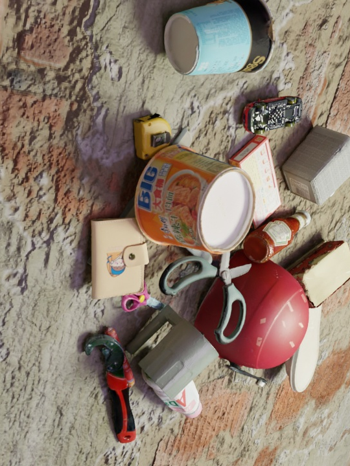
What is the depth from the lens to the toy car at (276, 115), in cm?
98.6
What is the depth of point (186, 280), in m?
0.96
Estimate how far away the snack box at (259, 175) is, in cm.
104.3
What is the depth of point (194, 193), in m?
0.78
